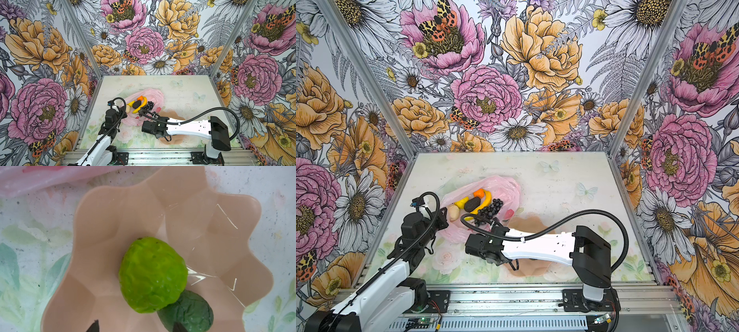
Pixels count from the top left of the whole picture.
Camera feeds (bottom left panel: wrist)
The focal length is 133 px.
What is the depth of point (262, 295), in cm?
16.8
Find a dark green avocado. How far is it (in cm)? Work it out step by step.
Location: (192, 313)
Edge pixels: (168, 331), (206, 301)
Size in pixels = sqrt((206 - 168)^2 + (331 - 301)^2) = 48 px
Actual size ≈ 5.6 cm
Distance from the camera = focal length * actual size / size in pixels = 133 * 5.6 / 48 = 15.5 cm
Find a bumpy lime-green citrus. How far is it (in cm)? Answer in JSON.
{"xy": [152, 275], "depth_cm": 12.3}
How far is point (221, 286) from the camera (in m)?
0.199
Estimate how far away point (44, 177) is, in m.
0.096
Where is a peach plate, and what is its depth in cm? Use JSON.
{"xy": [114, 215], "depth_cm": 12.6}
